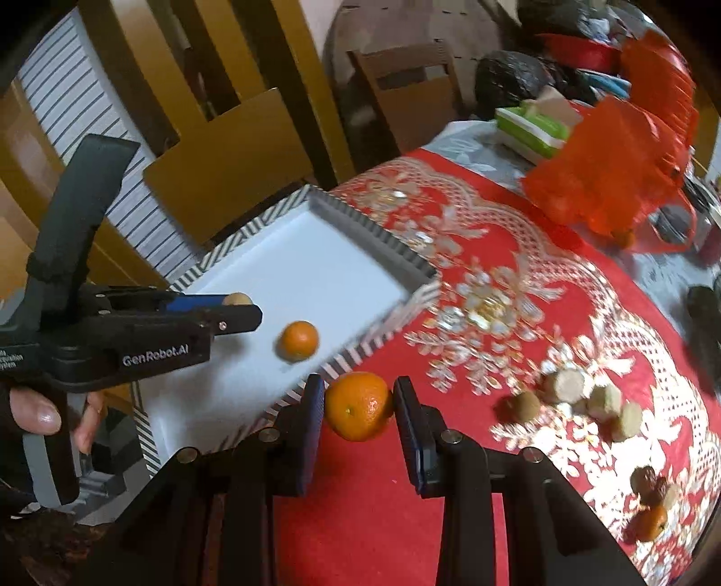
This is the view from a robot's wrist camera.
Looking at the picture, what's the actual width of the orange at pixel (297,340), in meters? 0.033m
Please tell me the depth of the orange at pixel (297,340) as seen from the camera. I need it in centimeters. 21.8cm
